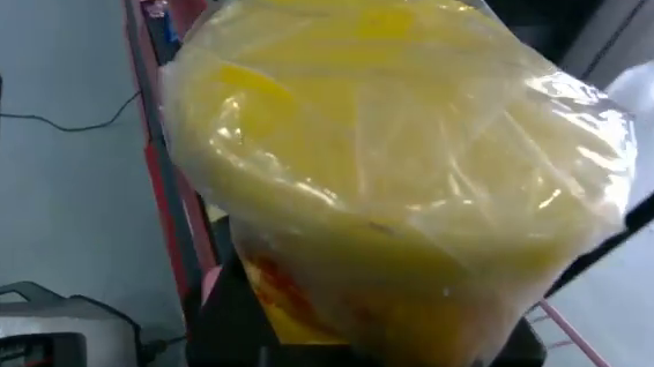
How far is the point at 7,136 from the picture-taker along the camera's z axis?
1.23 metres

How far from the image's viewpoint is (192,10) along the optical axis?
0.27 meters

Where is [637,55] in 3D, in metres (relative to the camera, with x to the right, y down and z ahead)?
(0.311, -0.129, 0.392)

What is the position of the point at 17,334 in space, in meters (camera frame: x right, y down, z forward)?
(-0.579, 0.283, 0.681)

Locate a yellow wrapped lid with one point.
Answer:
(392, 171)

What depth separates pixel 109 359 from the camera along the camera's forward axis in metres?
0.71

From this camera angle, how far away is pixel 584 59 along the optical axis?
37.5cm

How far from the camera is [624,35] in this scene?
1.197ft

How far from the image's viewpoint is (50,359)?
0.70 meters

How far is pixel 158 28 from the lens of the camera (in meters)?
0.94

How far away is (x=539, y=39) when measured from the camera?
0.35 m
